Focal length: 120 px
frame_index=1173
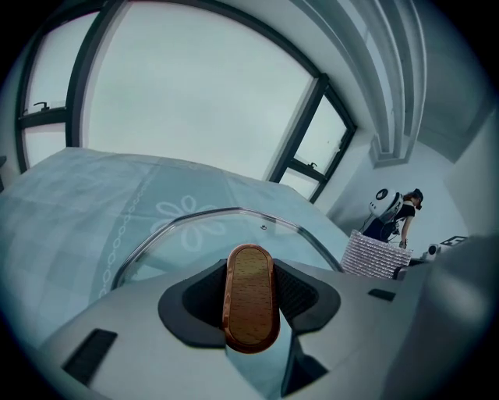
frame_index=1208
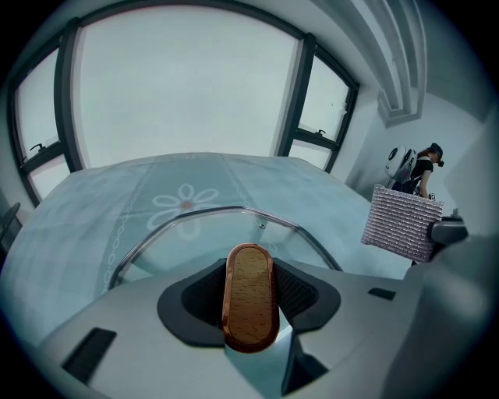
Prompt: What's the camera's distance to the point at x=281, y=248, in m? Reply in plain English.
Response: 0.177 m from the camera.

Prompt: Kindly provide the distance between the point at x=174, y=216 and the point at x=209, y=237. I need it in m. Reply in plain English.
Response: Estimated: 0.081 m.

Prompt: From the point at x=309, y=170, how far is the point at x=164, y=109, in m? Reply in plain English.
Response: Looks like 0.936 m.

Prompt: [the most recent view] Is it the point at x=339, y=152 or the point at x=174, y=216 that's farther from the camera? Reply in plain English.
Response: The point at x=339, y=152, by depth.

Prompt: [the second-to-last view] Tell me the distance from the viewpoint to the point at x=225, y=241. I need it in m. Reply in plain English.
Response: Roughly 0.223 m from the viewpoint.

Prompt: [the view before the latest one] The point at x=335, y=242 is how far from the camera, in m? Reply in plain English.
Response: 0.394 m.

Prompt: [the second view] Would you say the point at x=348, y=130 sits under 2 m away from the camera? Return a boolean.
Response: True

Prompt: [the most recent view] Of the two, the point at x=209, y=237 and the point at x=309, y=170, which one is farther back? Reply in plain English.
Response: That would be the point at x=309, y=170.

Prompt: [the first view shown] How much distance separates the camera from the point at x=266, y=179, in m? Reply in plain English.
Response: It's about 1.159 m away.

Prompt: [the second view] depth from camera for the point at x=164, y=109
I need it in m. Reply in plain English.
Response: That's 0.531 m.

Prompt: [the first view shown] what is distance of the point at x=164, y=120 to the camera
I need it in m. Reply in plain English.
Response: Somewhere near 0.574 m.

